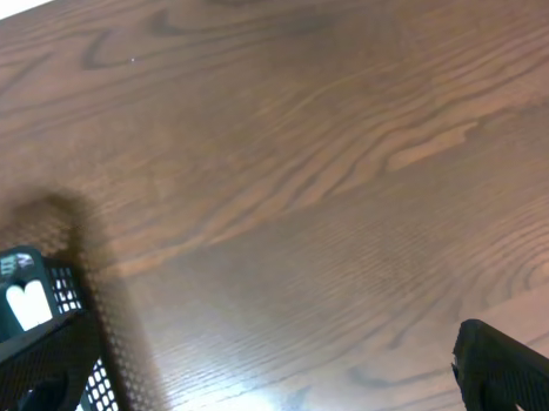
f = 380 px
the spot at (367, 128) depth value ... 441 millimeters
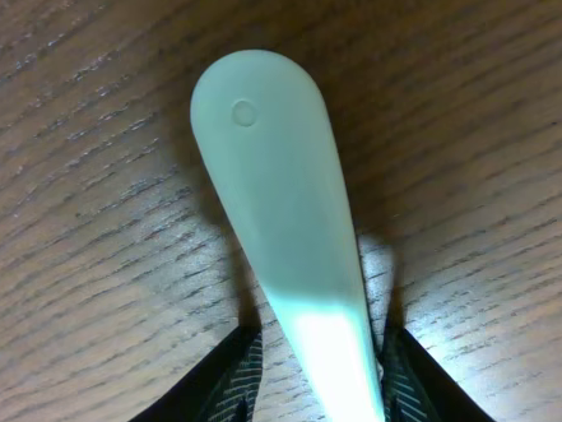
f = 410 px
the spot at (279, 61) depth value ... 65 millimeters
